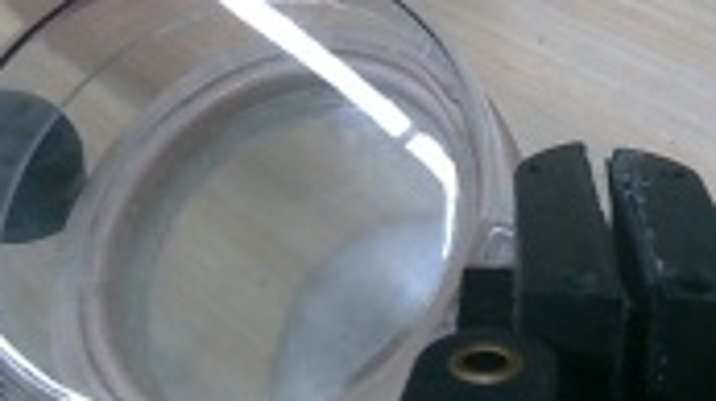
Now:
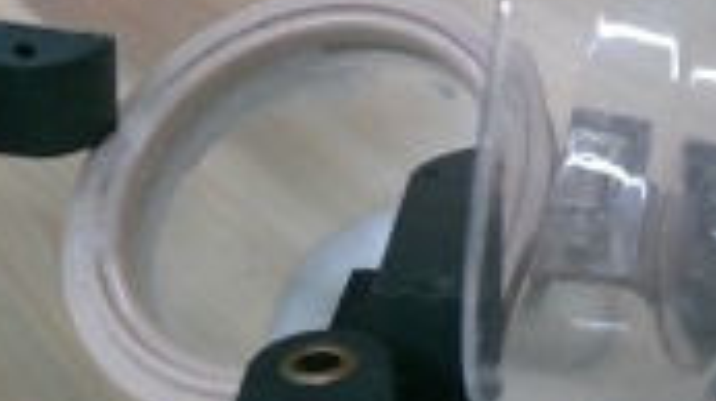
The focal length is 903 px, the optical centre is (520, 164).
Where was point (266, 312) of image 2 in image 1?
[279, 322]
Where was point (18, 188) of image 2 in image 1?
hidden
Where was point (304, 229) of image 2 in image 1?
[320, 247]
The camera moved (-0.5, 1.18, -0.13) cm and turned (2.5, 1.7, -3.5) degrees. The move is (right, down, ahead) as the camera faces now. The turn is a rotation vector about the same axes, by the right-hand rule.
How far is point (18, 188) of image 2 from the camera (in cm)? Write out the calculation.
In image 1: hidden, so can't triangulate
Depth ~ 26.9 cm
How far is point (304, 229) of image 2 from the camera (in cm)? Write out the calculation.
In image 1: (320, 247)
Lens distortion: small
With the camera's turn undone = (320, 247) rotated by (-2.5, -1.7, 3.5) degrees = (285, 274)
Shift in y = 274 - 229 = 45 px
Pixels from centre = 274 - 164 = 110 px
Depth = (focal length * move down - pixels from centre * move ahead) / shift = (903 * 1.18 - 110 * (-0.13)) / 45 = (1065.54 - (-14.3)) / 45 = 1079.84 / 45 = 24.0 cm
